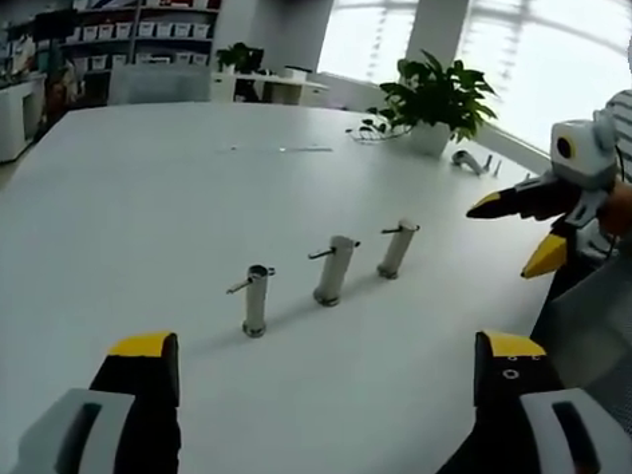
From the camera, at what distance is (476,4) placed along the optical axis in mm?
1744

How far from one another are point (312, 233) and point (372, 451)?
0.26m

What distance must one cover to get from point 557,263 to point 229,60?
350.9 centimetres

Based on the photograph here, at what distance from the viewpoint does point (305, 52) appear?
407.8 cm

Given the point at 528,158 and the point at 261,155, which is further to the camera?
the point at 528,158

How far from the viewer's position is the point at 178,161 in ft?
1.47

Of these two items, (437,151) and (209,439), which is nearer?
(209,439)

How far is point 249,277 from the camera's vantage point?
18.1 centimetres

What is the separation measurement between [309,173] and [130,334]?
413mm

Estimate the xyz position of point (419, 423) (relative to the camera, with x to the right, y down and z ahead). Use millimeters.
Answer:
(74, 138, 164)

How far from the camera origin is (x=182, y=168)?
432 mm

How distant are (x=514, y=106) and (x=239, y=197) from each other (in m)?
2.58

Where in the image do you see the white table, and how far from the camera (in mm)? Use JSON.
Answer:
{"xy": [143, 194], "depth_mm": 337}

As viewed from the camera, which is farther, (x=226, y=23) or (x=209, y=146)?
(x=226, y=23)

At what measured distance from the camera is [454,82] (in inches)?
30.18

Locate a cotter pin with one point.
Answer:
[241,285]

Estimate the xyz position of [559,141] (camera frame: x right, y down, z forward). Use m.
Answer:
(0.249, -0.091, 0.197)

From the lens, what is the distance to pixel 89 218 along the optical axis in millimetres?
264

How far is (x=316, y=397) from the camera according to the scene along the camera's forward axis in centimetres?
17.6
